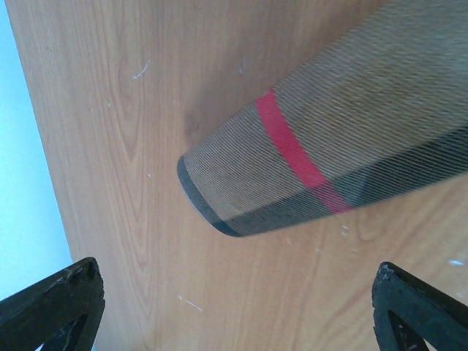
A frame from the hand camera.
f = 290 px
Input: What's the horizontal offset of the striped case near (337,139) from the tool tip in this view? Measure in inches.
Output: Roughly 1.3 in right for the striped case near (337,139).
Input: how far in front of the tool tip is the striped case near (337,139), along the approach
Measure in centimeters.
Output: It's 2.2 cm.
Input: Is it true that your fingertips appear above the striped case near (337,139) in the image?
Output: No.
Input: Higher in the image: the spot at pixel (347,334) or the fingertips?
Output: The fingertips are higher in the image.
